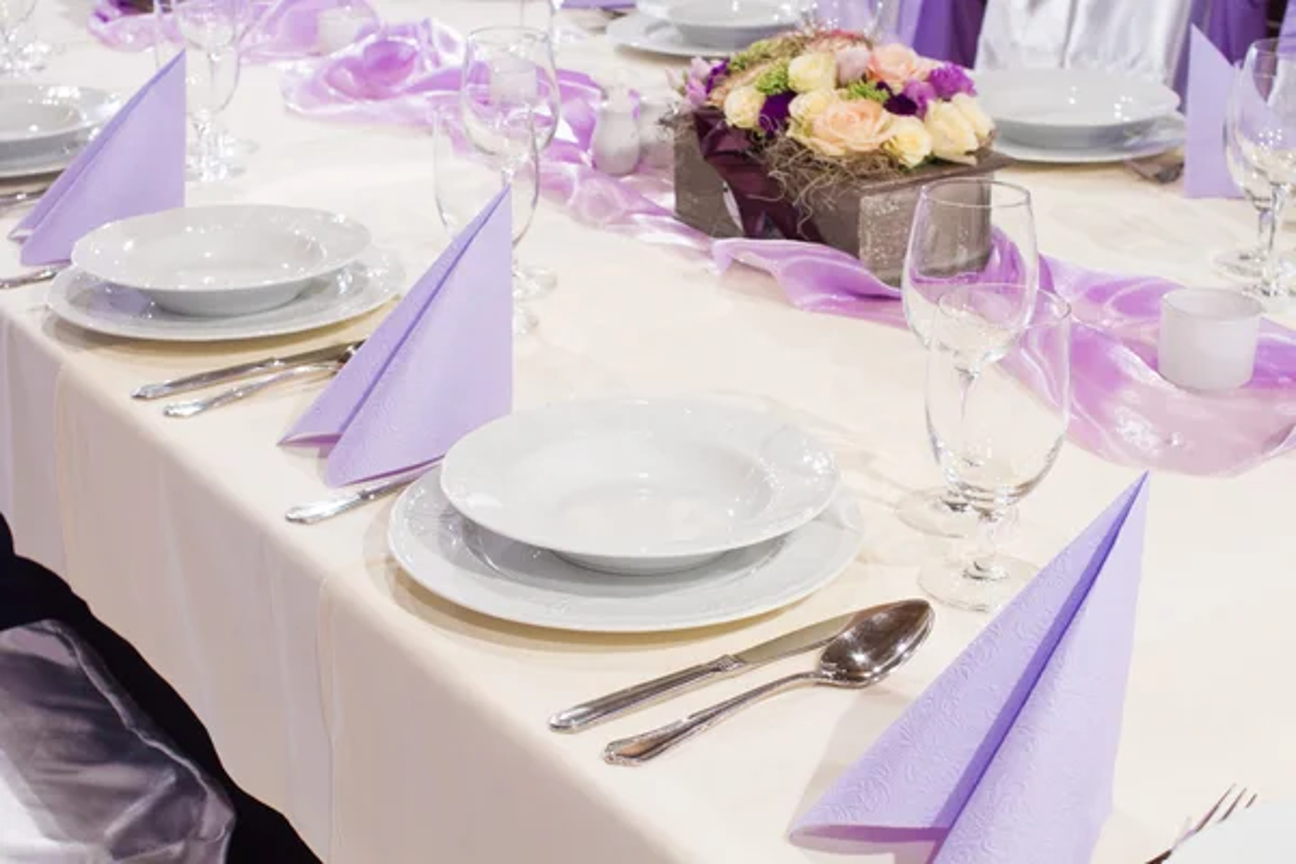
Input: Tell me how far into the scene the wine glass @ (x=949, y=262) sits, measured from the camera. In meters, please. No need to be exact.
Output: 1.6
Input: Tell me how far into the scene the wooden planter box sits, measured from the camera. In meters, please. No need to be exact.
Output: 2.0
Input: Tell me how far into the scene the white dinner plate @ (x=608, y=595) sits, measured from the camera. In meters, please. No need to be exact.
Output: 1.4
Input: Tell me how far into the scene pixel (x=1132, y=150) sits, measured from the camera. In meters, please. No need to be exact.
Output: 2.3
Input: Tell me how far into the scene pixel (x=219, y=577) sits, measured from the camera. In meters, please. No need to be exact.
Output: 1.6
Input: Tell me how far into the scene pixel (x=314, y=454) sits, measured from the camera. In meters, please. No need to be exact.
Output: 1.6
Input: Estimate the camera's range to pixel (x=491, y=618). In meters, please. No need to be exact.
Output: 1.4
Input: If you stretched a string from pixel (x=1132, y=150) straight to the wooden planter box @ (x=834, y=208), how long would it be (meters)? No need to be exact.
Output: 0.4
